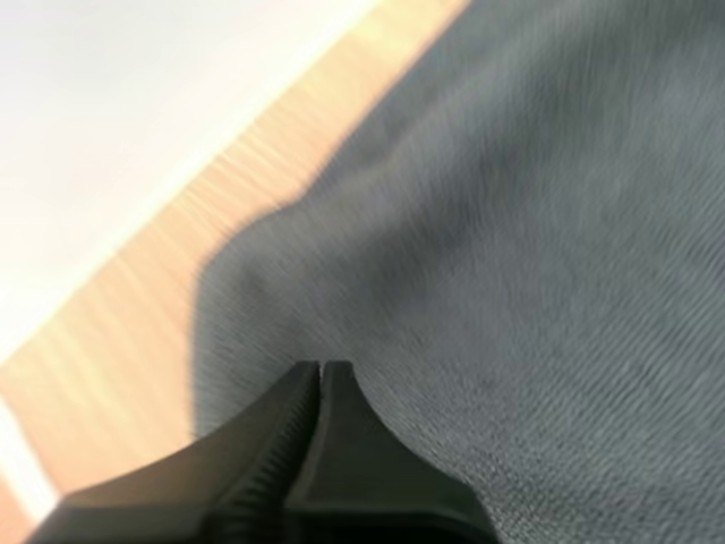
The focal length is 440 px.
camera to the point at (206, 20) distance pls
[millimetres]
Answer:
156 mm, roughly.
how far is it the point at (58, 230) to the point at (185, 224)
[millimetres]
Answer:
Somewhere around 48 mm.
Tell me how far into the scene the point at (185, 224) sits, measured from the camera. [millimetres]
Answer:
About 146 mm.
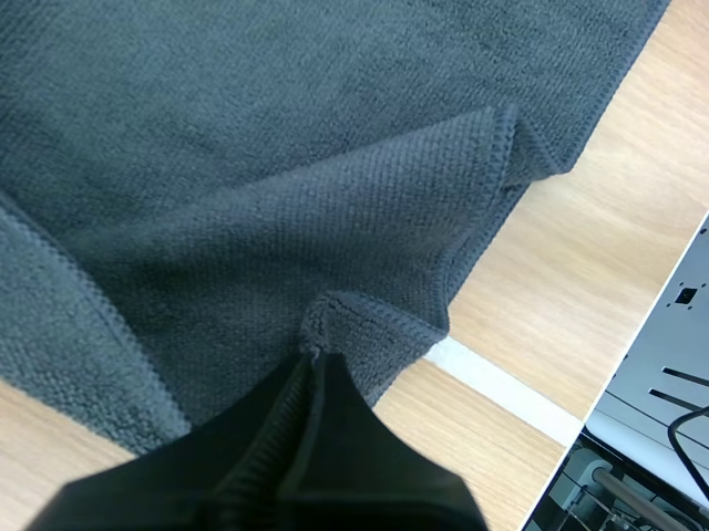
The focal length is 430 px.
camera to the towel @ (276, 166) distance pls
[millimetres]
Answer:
154 mm, roughly.
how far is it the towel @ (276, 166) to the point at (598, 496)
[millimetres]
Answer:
Somewhere around 815 mm.
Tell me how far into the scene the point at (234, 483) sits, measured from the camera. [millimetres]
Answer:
About 57 mm.
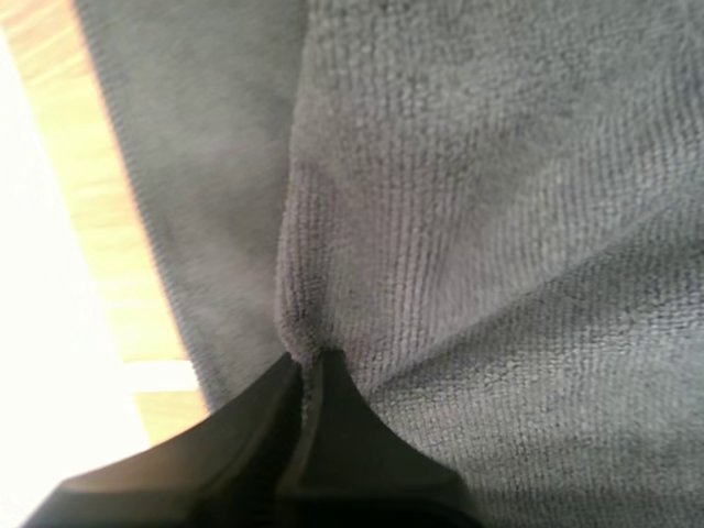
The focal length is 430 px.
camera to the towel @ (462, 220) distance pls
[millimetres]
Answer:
109 mm, roughly.
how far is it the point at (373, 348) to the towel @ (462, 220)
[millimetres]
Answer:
Somewhere around 44 mm.
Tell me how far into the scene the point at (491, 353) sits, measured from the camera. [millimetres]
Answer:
About 119 mm.
